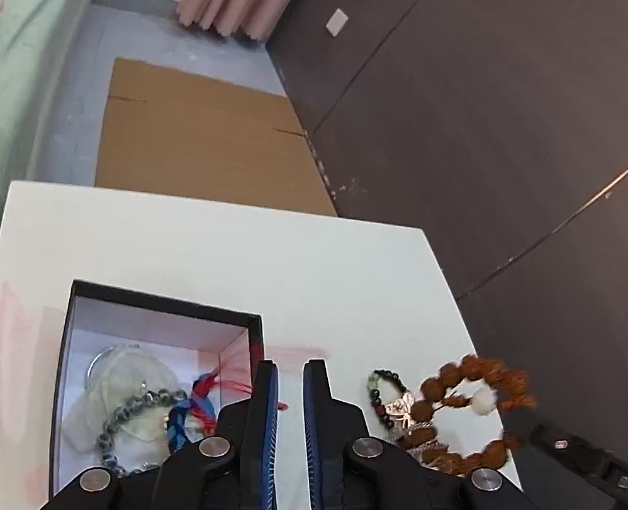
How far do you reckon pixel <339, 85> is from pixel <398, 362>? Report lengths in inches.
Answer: 42.4 in.
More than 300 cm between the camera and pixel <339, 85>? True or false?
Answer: False.
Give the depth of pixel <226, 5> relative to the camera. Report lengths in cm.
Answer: 130.2 cm.
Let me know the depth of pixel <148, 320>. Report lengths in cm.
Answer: 19.4 cm.
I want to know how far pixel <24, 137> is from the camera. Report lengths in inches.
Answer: 11.7 in.
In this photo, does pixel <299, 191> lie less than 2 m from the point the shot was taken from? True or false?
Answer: True.
